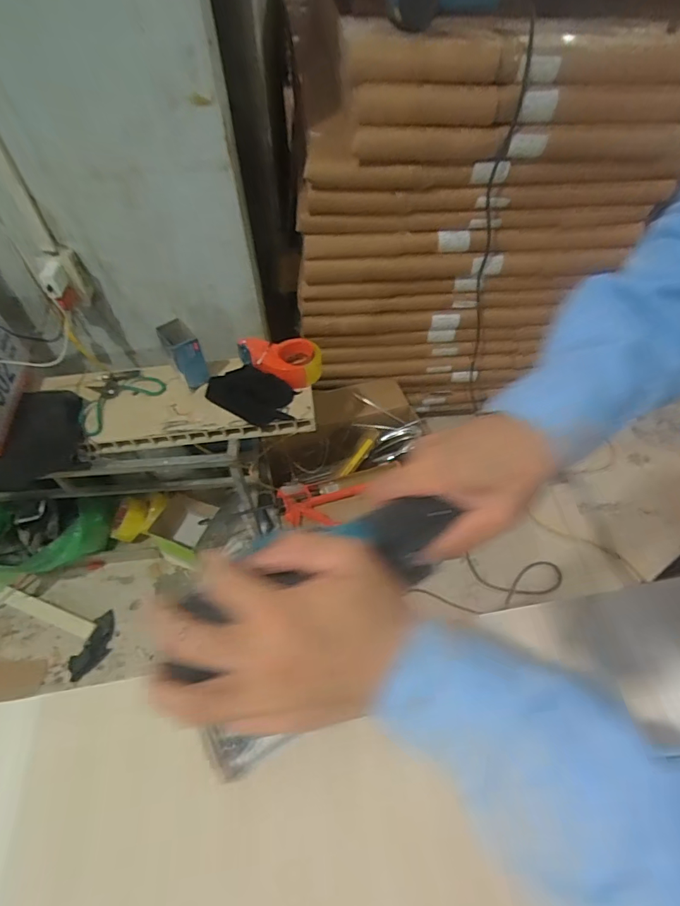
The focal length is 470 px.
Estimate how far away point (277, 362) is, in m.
0.977
